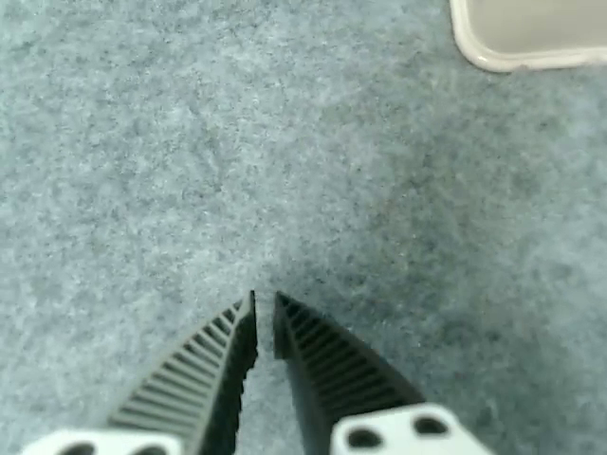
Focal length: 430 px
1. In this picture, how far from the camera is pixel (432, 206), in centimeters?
14.9
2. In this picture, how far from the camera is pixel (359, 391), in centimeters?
8.4
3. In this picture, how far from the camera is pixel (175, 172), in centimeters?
15.7
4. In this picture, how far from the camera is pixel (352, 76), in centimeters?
16.2
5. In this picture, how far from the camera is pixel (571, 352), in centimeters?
13.6
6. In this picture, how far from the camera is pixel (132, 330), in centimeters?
14.5
